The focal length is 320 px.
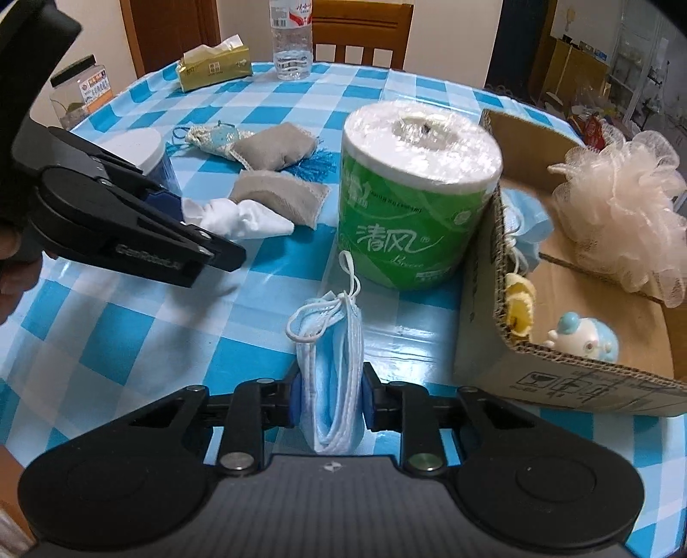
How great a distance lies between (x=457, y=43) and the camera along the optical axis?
4.532 feet

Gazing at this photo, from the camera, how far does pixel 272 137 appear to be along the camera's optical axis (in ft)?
0.983

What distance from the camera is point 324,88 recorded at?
0.430 meters

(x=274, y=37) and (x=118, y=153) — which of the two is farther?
(x=274, y=37)

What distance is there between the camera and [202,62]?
16.54 inches

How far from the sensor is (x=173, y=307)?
21.3 centimetres

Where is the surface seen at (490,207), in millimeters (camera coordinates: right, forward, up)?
(98, 176, 54)

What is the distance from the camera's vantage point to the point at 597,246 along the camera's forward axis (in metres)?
0.192

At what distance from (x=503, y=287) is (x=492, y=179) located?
0.060 metres

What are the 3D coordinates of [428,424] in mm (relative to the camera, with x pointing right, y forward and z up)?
(23, 70, -31)

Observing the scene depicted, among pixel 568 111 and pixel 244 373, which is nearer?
pixel 244 373

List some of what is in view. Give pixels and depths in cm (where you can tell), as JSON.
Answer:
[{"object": "cardboard box", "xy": [485, 326], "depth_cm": 14.3}, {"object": "small blue toy", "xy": [584, 339], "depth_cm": 14.3}, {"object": "folded blue face mask", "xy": [330, 377], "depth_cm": 11.4}, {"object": "peach bath pouf", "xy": [618, 189]}]

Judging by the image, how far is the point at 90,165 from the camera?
0.116 m

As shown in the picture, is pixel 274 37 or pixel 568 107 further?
pixel 568 107

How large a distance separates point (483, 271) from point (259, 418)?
147 millimetres

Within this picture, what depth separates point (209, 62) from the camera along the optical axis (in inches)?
16.74

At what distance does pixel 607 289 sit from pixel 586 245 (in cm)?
4.8

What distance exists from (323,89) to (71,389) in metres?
0.506
